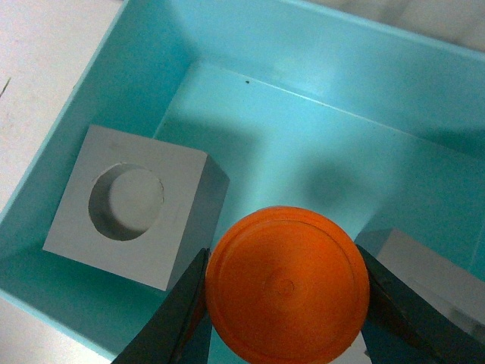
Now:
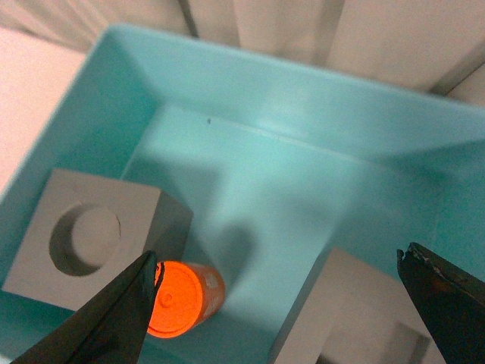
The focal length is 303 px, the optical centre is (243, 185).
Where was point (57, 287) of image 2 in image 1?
[99, 249]
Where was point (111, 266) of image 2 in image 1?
[155, 232]
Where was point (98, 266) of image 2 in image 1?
[141, 231]
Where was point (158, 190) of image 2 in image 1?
[204, 155]
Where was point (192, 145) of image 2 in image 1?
[229, 107]
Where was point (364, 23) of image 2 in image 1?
out of view
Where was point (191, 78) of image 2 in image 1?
[237, 31]
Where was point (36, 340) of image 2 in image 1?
[79, 300]
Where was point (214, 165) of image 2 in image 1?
[251, 130]
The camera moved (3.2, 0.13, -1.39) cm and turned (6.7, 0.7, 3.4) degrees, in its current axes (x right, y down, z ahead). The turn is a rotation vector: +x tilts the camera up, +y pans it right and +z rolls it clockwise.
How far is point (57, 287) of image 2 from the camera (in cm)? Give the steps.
Same point in image 1: (99, 249)
Lens distortion: small
With the camera's turn undone = (99, 249) rotated by (-6.7, -0.7, -3.4) degrees = (95, 297)
Disparity in x = 95 - 57 = 38 px
Pixels from centre = 95 - 243 = -148 px
Depth = (focal length * move right - pixels from centre * move ahead) / disparity = (303 * 3.2 - (-148) * (-1.39)) / 38 = (969.6 - 205.72) / 38 = 763.88 / 38 = 20.1 cm
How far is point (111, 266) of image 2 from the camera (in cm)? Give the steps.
Same point in image 1: (155, 232)
Lens distortion: small
With the camera's turn undone = (155, 232) rotated by (-6.7, -0.7, -3.4) degrees = (153, 275)
Disparity in x = 153 - 111 = 42 px
Pixels from centre = 153 - 243 = -90 px
Depth = (focal length * move right - pixels from centre * move ahead) / disparity = (303 * 3.2 - (-90) * (-1.39)) / 42 = (969.6 - 125.1) / 42 = 844.5 / 42 = 20.1 cm
